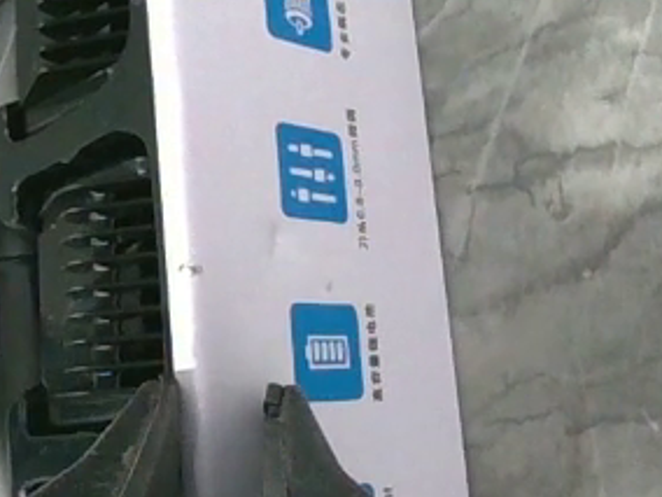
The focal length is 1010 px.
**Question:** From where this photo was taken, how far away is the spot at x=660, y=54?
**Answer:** approx. 161 mm

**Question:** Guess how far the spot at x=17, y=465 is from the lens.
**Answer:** approx. 198 mm

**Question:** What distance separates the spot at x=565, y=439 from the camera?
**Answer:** approx. 168 mm

